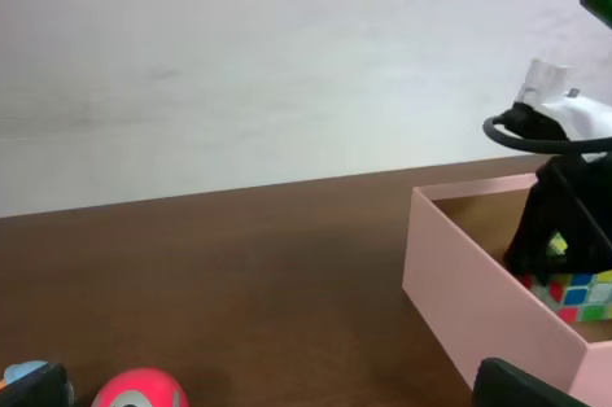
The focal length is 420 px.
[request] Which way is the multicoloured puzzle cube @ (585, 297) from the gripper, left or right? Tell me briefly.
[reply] Right, no doubt.
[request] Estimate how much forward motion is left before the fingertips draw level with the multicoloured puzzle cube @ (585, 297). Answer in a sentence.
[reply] The multicoloured puzzle cube @ (585, 297) is 18.5 cm ahead.
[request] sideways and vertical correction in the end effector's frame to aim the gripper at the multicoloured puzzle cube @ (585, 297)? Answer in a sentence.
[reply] The in-plane displacement from the gripper axis to the multicoloured puzzle cube @ (585, 297) amounts to 22.6 cm to the right and 10.5 cm down.
